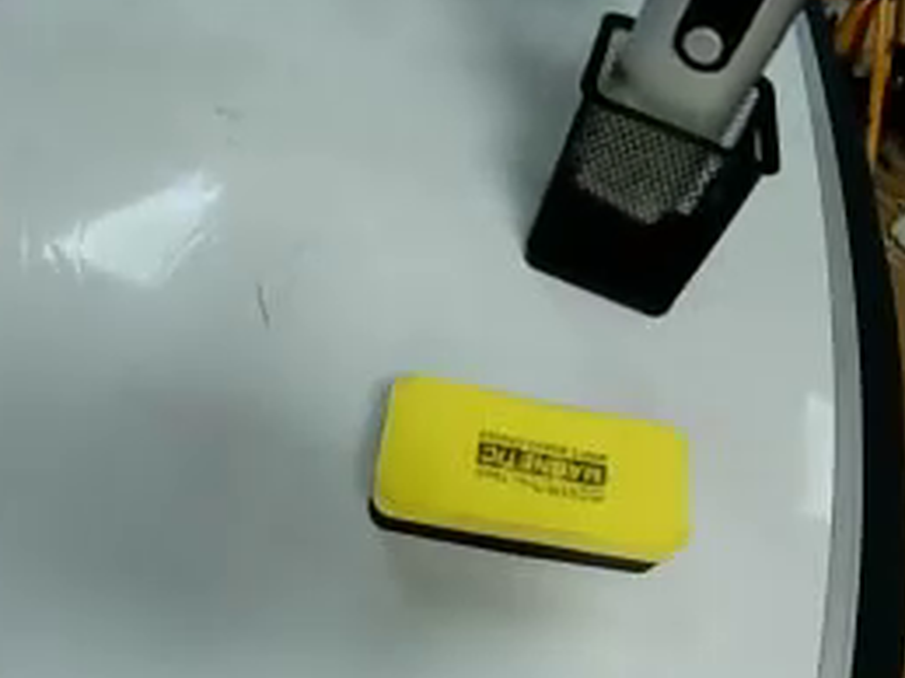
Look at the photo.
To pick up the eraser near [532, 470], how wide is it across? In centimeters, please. 5.1 cm
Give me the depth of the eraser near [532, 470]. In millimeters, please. 243 mm
